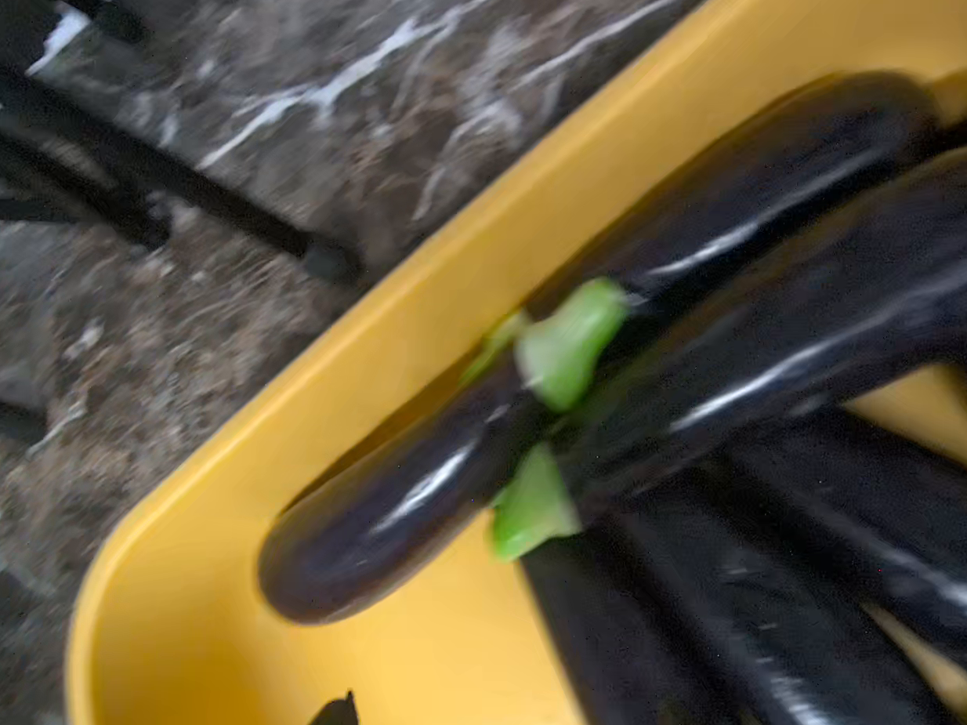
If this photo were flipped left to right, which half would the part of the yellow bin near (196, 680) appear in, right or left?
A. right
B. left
A
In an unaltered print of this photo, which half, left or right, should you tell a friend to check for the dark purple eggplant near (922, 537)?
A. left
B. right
B
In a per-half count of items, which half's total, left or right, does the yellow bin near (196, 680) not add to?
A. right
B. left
A
